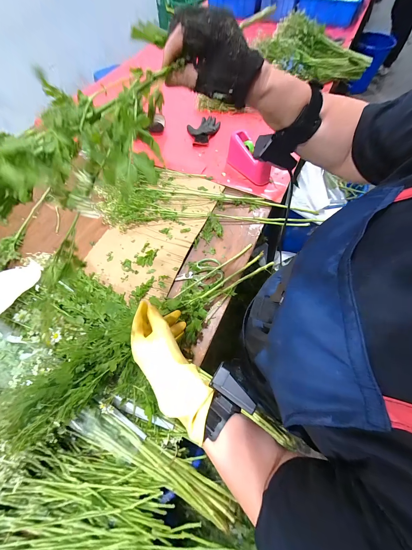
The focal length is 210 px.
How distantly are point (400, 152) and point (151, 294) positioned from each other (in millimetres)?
582

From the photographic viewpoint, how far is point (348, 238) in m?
0.208

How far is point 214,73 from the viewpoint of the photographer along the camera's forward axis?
0.250 meters

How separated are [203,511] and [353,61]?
6.252 ft

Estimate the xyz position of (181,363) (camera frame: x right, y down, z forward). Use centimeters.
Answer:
(-3.8, 13.8, 32.8)

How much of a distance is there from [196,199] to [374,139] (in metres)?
0.579

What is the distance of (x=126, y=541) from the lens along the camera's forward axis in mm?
387

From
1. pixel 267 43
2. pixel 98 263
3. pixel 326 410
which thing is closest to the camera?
pixel 326 410

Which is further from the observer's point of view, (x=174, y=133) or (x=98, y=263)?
(x=174, y=133)

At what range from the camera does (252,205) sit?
77.0 centimetres

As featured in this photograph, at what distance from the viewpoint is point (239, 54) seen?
0.748ft

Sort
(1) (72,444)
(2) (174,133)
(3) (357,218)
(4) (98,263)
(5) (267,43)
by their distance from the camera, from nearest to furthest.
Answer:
(3) (357,218)
(1) (72,444)
(4) (98,263)
(2) (174,133)
(5) (267,43)

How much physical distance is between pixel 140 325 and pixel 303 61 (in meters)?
1.551

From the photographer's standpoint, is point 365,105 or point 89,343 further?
point 89,343

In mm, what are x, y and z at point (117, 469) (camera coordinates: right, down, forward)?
(-181, 399, 431)

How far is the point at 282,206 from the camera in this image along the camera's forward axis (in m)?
0.768

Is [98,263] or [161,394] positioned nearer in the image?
[161,394]

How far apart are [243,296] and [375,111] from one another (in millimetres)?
1121

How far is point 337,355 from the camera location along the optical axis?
167 mm

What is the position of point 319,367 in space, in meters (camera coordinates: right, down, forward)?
(0.097, 0.079, 0.179)

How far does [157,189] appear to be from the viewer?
78.8 cm

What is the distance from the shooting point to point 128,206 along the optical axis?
0.697 metres

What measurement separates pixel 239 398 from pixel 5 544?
49.8cm
